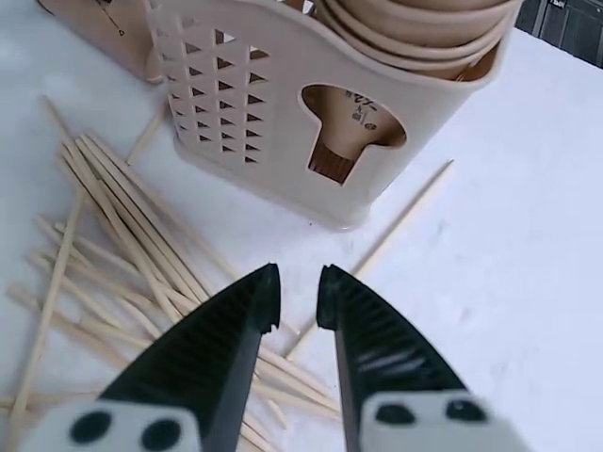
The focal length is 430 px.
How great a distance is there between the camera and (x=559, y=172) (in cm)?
33.7

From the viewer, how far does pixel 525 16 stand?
56.13 inches

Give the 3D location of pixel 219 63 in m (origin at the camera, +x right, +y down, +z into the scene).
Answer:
(-0.035, -0.072, 0.197)

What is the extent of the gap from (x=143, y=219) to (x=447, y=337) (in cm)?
21.0

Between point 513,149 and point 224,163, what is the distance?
227 millimetres

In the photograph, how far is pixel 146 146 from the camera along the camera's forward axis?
11.67 inches

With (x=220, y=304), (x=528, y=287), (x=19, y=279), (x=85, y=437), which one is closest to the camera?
(x=85, y=437)

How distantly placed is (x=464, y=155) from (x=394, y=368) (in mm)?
275

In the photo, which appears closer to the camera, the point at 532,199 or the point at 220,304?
the point at 220,304

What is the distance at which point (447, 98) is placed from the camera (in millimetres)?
152

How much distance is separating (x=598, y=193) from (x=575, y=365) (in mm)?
138

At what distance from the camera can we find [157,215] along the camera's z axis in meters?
0.279

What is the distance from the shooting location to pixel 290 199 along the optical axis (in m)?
0.285

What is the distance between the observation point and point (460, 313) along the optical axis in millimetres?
286

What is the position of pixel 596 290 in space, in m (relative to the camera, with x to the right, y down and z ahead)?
(0.215, 0.051, 0.306)

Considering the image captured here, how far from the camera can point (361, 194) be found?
241mm

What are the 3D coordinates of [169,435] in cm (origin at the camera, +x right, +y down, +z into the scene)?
(-2.1, 3.6, 7.2)

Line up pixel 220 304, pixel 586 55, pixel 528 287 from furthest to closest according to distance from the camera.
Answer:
pixel 586 55
pixel 528 287
pixel 220 304

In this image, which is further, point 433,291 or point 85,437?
point 433,291

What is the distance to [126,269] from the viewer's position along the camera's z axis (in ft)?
0.856

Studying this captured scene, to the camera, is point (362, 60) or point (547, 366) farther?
point (547, 366)

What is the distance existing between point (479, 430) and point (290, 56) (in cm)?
13.8

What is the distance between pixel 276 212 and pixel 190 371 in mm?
205
